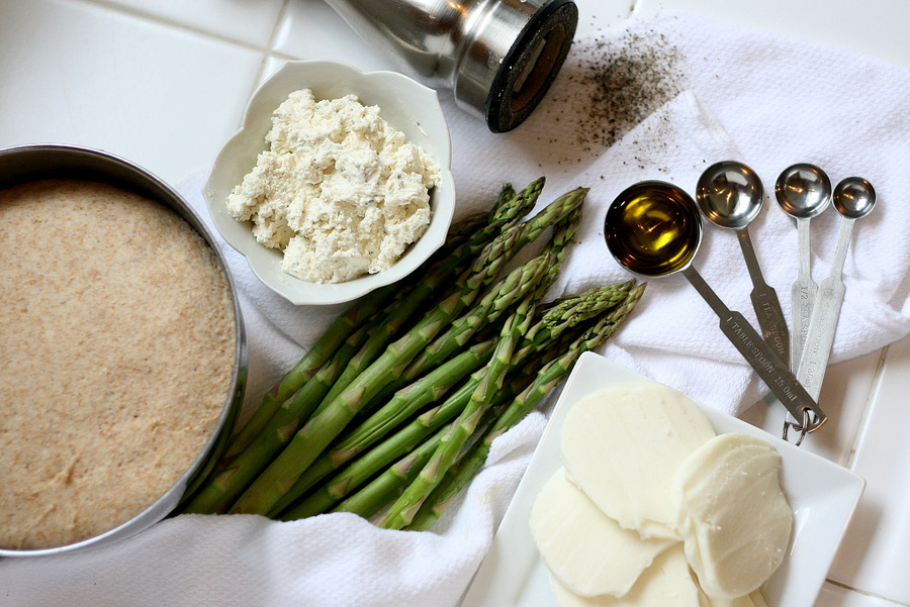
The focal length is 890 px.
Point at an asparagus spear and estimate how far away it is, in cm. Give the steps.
Location: (412, 431)
Edge pixels: (269, 513), (627, 289)
Span in pixels = √((627 − 269)² + (513 − 289)²) = 422 px
Physical span ≈ 17.9 cm
Distance = focal length × physical span ÷ span in pixels = 890 × 17.9 ÷ 422 = 37.8 cm
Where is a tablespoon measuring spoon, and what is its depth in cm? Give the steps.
Location: (670, 249)
Edge pixels: (622, 193), (820, 425)
Span in pixels = √((820 − 622)² + (425 − 193)²) = 305 px
Physical span ≈ 13.6 cm
Distance = focal length × physical span ÷ span in pixels = 890 × 13.6 ÷ 305 = 39.7 cm
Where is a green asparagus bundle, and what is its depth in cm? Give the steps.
Location: (422, 376)
Edge pixels: (183, 509), (583, 198)
Span in pixels = √((583 − 183)² + (509 − 198)²) = 507 px
Physical span ≈ 21.6 cm
Distance = focal length × physical span ÷ span in pixels = 890 × 21.6 ÷ 507 = 37.9 cm
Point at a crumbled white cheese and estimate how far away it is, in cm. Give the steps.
Location: (335, 190)
Edge pixels: (254, 168), (430, 212)
Span in pixels = √((430 − 254)² + (212 − 168)²) = 181 px
Physical span ≈ 7.2 cm
Distance = focal length × physical span ÷ span in pixels = 890 × 7.2 ÷ 181 = 35.4 cm
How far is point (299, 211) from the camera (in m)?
0.35
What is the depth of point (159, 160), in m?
0.39
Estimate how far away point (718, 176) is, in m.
0.40
